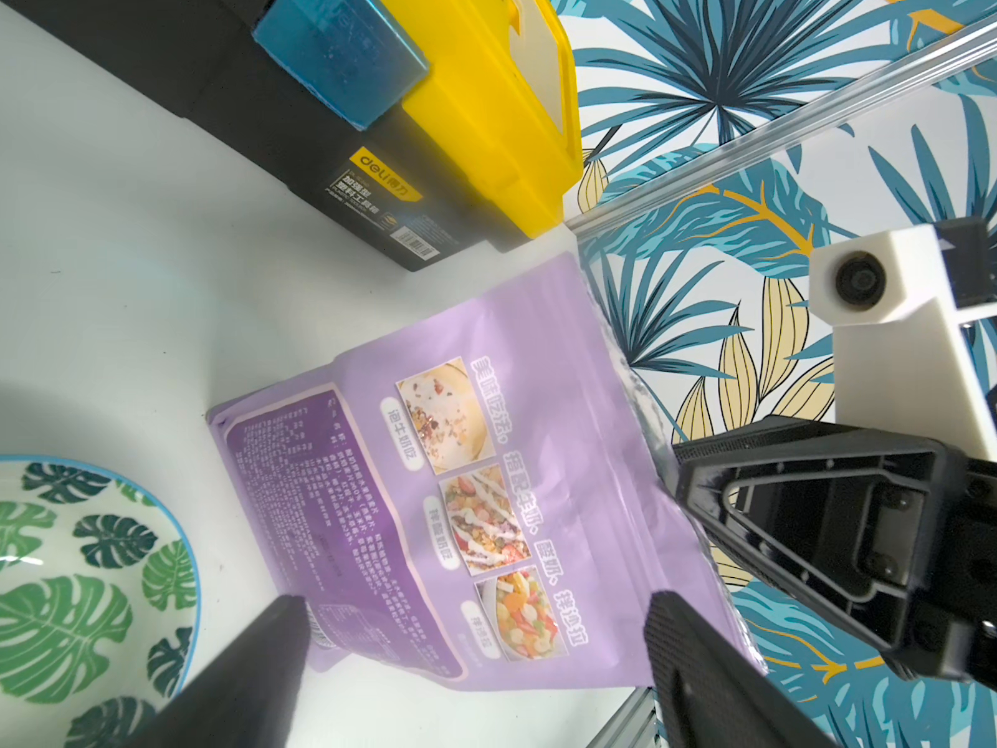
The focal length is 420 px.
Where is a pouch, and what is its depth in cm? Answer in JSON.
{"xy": [462, 465], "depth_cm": 16.5}
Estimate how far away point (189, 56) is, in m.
0.221
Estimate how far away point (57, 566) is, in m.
0.176
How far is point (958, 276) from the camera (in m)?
0.147
